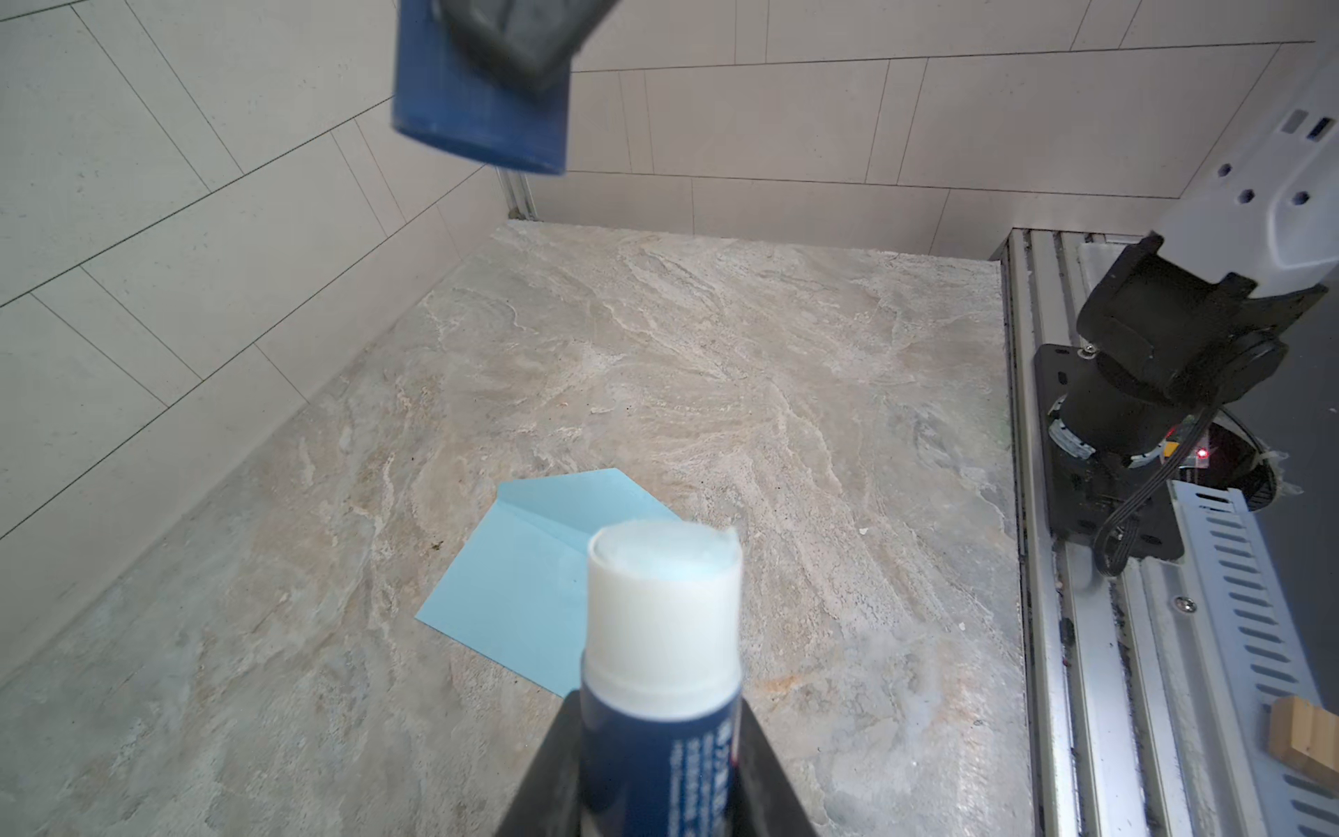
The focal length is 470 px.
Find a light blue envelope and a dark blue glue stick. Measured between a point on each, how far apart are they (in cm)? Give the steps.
Light blue envelope: pixel (504, 602), depth ≈ 36.5 cm
Dark blue glue stick: pixel (662, 675), depth ≈ 6.3 cm
Difference in the image plane ≈ 14.2 cm
Depth difference = 36.5 − 6.3 = 30.2 cm
Total distance = √(difference in the image plane² + depth difference²) = √(14.2² + 30.2²) = 33.4 cm
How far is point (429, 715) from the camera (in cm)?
32.3
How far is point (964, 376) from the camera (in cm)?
44.5
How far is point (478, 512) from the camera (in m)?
0.422
